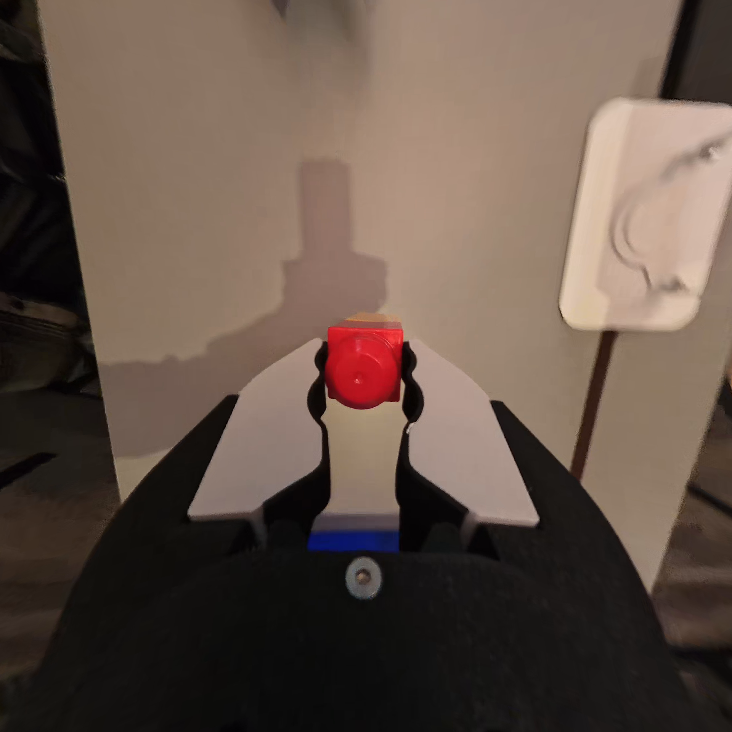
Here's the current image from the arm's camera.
i need the depth for the point at (117, 83)
I need it in cm. Number only.
Answer: 28.1
i need the depth for the point at (458, 497)
I need it in cm. Number only.
Answer: 6.6
i need the depth for the point at (96, 479)
I need it in cm. Number only.
Answer: 116.8
i need the depth for the point at (24, 209)
I need it in cm. Number only.
Answer: 31.8
i need the depth for the point at (726, 96)
I need it in cm. Number only.
Answer: 31.4
